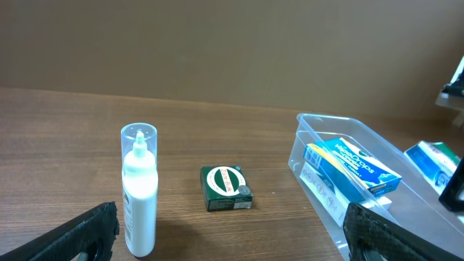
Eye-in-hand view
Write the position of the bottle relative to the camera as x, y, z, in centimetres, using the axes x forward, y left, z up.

(20.0, 8.0, -0.3)

